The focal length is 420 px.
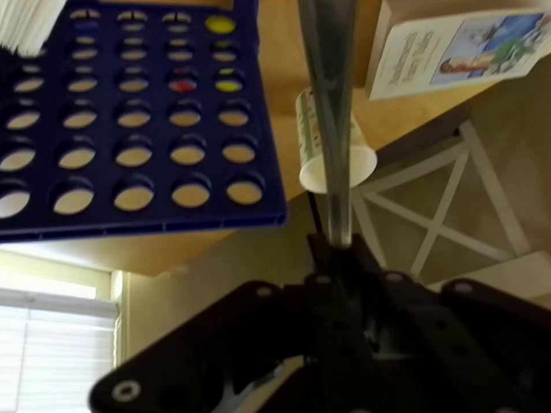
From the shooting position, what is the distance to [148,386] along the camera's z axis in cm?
8.4

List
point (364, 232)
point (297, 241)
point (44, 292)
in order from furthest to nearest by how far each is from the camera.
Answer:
point (297, 241) → point (364, 232) → point (44, 292)

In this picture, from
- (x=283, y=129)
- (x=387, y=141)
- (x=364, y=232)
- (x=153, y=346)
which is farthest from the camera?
(x=364, y=232)

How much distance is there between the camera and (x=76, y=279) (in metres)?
0.867

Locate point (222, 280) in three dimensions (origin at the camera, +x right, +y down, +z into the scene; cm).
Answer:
(-14.4, 20.2, 113.5)

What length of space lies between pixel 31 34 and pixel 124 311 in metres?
0.759

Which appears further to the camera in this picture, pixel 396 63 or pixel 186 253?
pixel 186 253

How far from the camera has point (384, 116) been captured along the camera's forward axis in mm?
576

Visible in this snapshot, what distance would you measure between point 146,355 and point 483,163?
3.726 ft

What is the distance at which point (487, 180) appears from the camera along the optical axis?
1.069 metres

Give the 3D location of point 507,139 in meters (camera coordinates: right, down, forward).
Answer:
(0.579, -0.167, 1.074)

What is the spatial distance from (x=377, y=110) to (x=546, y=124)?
0.689 meters

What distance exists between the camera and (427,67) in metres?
0.476

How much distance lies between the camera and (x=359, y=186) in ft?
3.951

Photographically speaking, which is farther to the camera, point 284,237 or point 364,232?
point 284,237

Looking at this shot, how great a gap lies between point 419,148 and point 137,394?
1166 mm

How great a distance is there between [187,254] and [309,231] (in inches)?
24.60

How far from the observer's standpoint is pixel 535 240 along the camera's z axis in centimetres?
99.4

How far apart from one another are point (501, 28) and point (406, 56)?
96 mm

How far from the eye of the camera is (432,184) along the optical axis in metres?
1.142

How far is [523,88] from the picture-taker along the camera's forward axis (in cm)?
107.4

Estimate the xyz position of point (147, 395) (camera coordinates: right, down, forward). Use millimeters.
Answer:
(-25, 37, 82)

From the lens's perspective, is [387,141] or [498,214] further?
[498,214]
